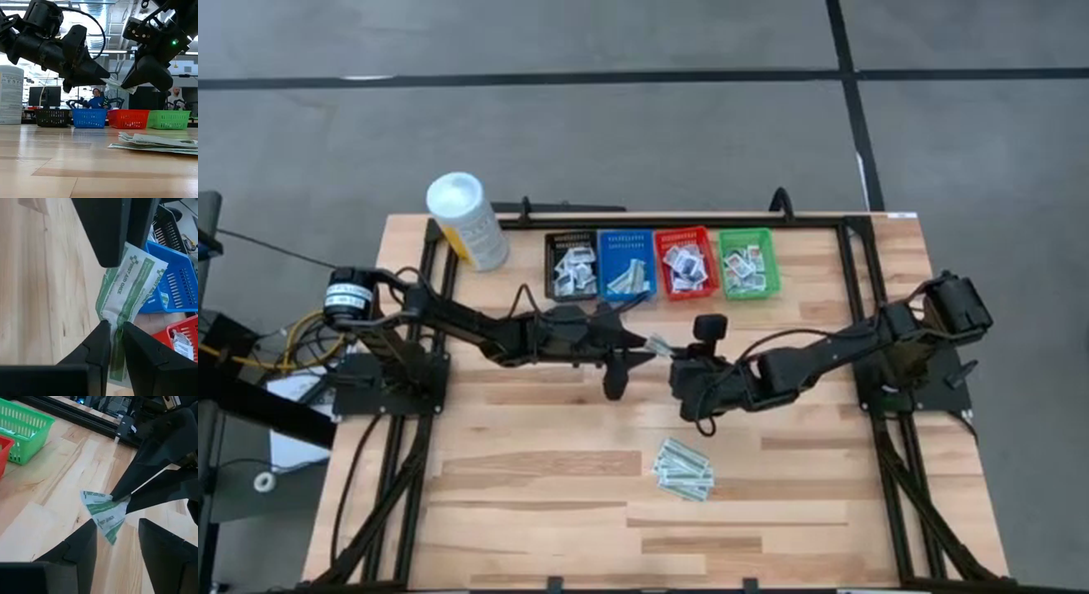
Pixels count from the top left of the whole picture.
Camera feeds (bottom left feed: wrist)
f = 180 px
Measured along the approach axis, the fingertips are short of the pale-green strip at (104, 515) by 11 millimetres.
